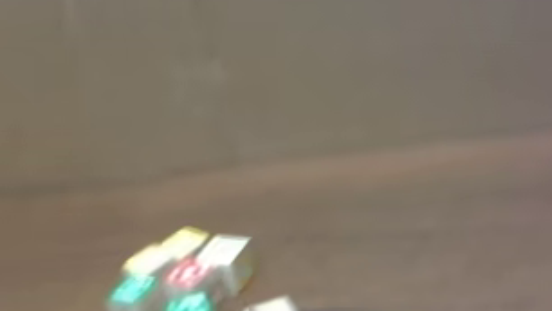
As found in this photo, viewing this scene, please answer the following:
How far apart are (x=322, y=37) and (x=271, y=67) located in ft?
0.183

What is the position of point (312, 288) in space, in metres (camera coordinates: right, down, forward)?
(0.025, 0.094, 0.422)

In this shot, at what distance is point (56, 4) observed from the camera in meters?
0.606

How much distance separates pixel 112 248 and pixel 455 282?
0.293 meters

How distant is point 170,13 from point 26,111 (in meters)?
0.220

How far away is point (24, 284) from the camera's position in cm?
48.9

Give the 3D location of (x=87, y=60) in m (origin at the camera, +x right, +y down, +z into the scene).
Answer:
(-0.207, -0.105, 0.627)

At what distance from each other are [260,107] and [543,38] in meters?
0.253

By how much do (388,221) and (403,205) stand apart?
2.8 centimetres

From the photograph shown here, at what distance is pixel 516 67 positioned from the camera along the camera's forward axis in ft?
1.893

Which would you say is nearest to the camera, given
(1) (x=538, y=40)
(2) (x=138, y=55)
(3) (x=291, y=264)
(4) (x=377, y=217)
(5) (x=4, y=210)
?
(3) (x=291, y=264)

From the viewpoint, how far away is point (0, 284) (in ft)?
1.627

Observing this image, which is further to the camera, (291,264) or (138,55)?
(138,55)

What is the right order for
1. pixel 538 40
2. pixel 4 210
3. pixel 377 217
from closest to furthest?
pixel 377 217 < pixel 538 40 < pixel 4 210

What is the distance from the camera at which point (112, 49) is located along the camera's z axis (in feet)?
2.029

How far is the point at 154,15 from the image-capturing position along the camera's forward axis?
0.597 meters

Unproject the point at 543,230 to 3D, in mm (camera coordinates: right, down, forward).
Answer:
(182, 54, 447)

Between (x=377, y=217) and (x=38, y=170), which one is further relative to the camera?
(x=38, y=170)

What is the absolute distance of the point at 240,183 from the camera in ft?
1.989

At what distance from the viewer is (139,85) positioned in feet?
2.069

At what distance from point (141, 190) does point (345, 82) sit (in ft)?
0.792

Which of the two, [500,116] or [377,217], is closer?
[377,217]

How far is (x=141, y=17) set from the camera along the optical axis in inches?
23.62
